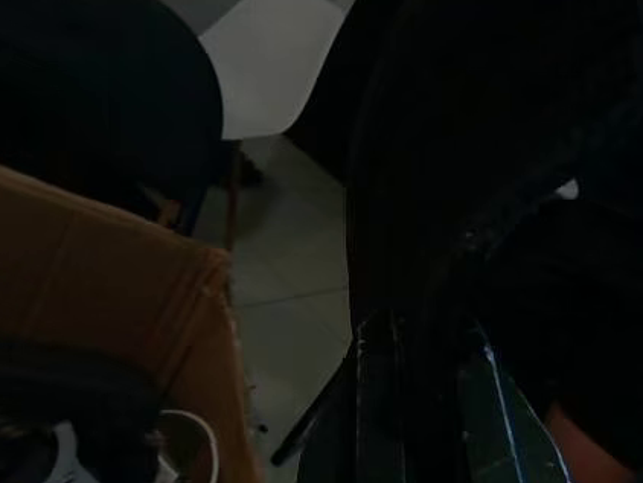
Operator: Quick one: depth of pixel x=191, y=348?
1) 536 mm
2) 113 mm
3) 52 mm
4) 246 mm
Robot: 1) 536 mm
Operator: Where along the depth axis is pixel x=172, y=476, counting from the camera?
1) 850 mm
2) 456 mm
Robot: 2) 456 mm
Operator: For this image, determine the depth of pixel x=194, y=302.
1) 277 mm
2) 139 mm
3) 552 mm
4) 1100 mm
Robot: 3) 552 mm
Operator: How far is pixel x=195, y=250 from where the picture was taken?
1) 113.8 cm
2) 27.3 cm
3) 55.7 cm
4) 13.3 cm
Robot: 3) 55.7 cm
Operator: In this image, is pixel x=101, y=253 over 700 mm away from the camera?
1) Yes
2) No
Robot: 2) No
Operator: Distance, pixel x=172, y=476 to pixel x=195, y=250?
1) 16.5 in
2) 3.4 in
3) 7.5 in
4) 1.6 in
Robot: 3) 7.5 in
